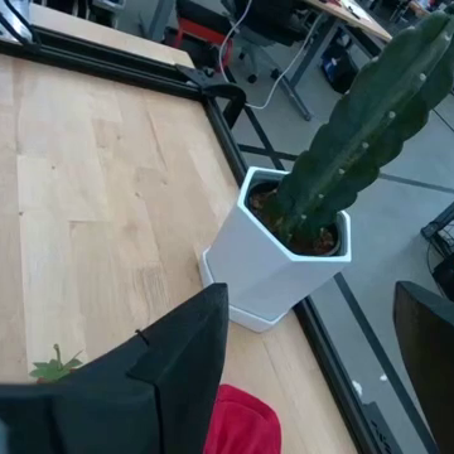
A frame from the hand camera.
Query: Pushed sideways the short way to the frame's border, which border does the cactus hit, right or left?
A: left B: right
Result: B
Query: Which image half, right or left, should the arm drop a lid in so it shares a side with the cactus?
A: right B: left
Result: A
